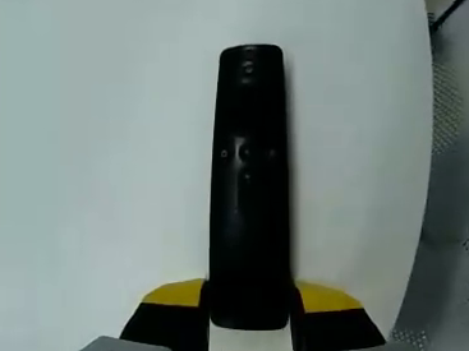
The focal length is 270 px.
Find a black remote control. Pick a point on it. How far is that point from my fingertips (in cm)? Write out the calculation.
Where the fingertips would meet: pixel (250, 251), depth ≈ 12.4 cm
Black remote control: pixel (251, 272), depth ≈ 10.5 cm
Ahead = object depth − fingertip depth = 10.5 − 12.4 = -1.9 cm
Right of the fingertips ≈ 0.1 cm
Down from the fingertips ≈ 0.2 cm
Total distance = √(ahead² + right² + down²) = √((-1.9)² + 0.1² + 0.2²) = 1.9 cm
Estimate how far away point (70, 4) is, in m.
0.203
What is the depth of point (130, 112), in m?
0.155
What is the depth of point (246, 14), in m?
0.177
